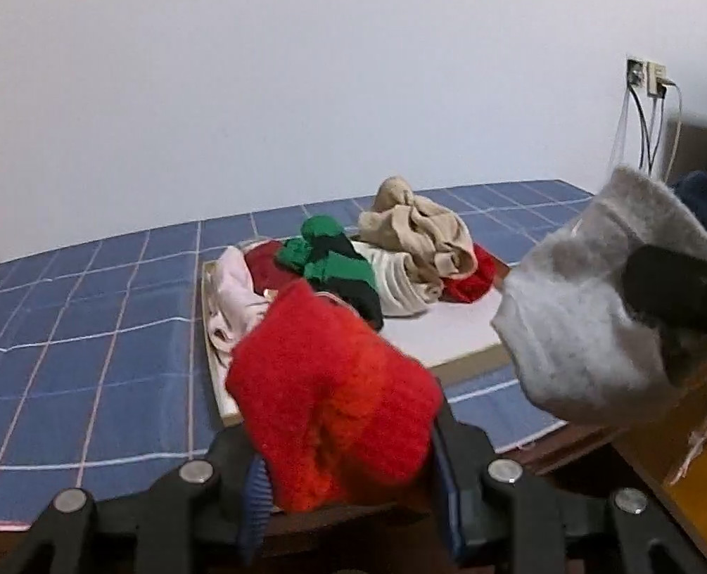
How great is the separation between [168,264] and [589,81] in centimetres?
84.4

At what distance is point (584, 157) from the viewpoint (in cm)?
79.2

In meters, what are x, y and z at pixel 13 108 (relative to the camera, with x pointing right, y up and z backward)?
(-0.552, 0.288, -0.494)

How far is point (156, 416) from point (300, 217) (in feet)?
1.409

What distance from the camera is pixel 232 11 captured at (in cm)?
53.8

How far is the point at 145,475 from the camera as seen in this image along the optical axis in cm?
24.4

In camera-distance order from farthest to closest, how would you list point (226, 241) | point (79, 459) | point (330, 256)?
1. point (226, 241)
2. point (330, 256)
3. point (79, 459)

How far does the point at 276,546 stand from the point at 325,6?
0.680m

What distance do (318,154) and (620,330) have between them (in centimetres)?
62.9

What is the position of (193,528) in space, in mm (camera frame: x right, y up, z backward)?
(-28, -42, -63)

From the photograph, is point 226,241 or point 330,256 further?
point 226,241

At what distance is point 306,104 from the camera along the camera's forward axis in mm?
635

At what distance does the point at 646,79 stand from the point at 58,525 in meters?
1.121

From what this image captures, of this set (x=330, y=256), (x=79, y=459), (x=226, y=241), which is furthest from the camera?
(x=226, y=241)

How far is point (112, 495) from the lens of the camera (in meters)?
0.221

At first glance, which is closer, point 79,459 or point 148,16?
point 79,459

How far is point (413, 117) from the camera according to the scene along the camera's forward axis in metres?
0.682

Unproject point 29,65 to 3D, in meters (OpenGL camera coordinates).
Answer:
(-0.515, 0.350, -0.473)

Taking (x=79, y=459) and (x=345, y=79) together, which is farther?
(x=345, y=79)

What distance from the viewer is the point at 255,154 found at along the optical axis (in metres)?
0.655

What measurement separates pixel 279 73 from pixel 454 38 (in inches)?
11.84

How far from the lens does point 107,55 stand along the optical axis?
514 mm

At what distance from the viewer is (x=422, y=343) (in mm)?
358
